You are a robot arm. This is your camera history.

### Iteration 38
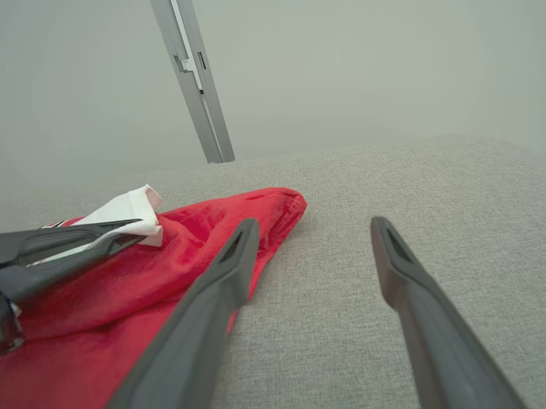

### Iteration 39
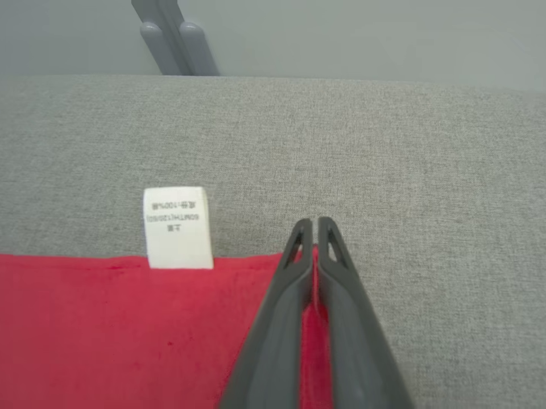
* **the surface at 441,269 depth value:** 13.8 cm
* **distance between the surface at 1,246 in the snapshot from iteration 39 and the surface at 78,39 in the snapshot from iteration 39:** 53.3 cm
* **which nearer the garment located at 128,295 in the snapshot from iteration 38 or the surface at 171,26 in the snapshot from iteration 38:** the garment located at 128,295 in the snapshot from iteration 38
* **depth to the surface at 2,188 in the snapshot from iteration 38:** 87.1 cm
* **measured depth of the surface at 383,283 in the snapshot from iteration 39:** 13.8 cm
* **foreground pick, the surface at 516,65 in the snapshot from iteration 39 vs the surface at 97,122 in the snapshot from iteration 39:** the surface at 97,122 in the snapshot from iteration 39
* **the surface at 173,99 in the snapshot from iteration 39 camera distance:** 21.6 cm
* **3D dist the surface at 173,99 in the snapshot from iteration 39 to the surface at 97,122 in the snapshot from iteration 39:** 5.5 cm
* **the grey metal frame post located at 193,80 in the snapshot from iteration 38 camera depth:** 67.7 cm
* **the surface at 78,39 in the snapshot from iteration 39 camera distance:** 53.6 cm
